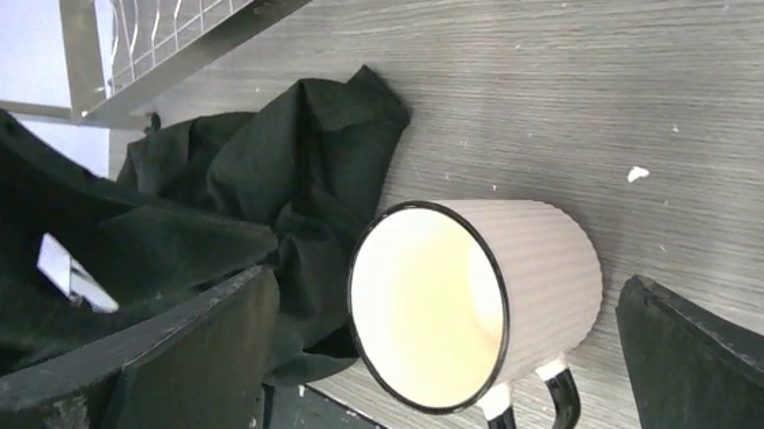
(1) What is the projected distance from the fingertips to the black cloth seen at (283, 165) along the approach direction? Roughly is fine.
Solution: Around 18 cm to go.
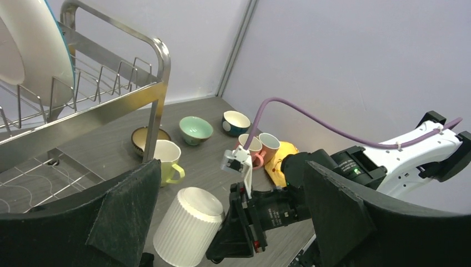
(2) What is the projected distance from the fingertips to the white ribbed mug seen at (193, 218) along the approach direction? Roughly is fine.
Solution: Around 5 cm to go.
